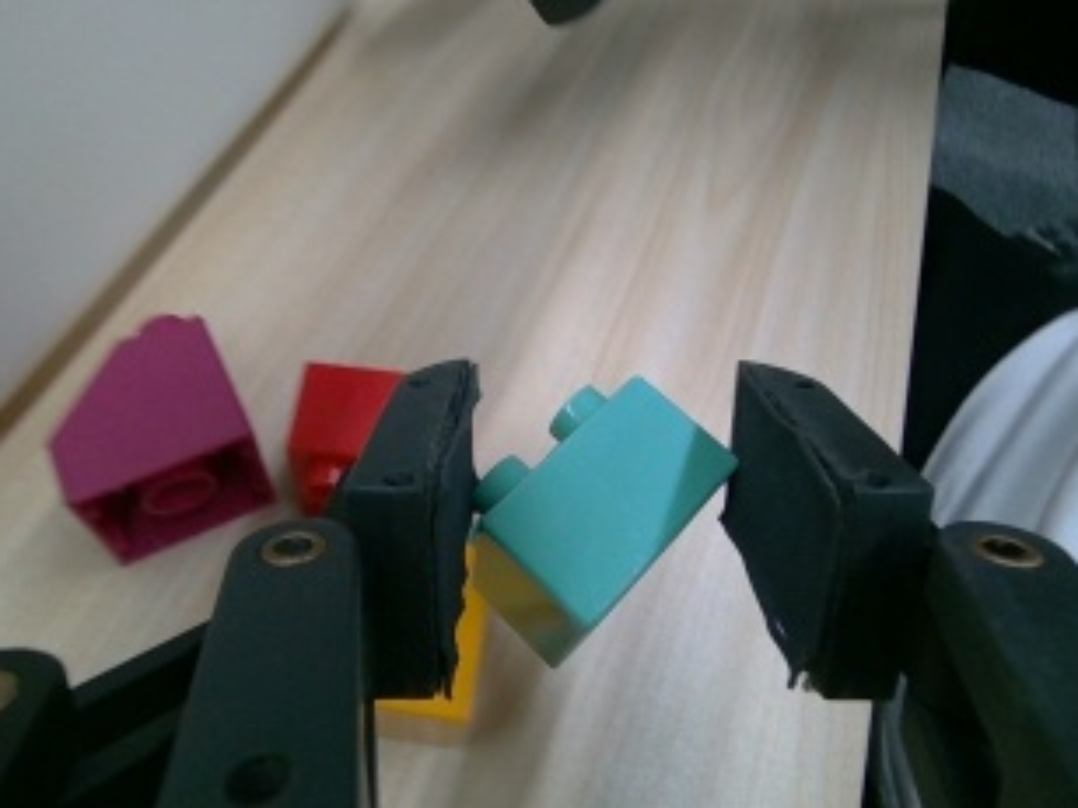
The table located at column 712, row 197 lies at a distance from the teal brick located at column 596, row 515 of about 17.3 centimeters.
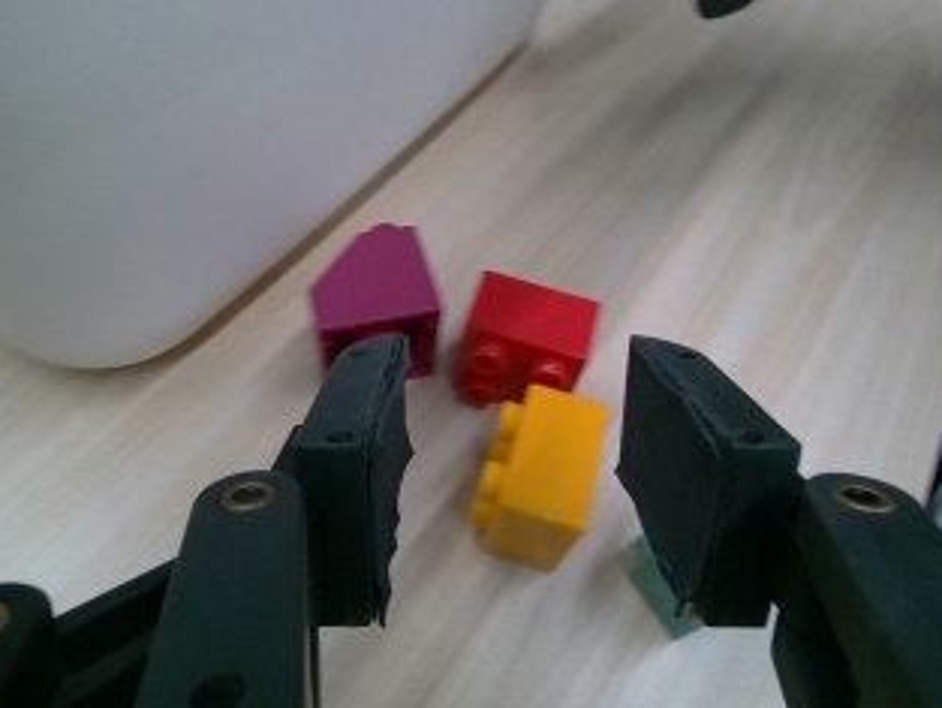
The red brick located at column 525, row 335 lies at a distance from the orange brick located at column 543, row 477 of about 3.7 centimeters.
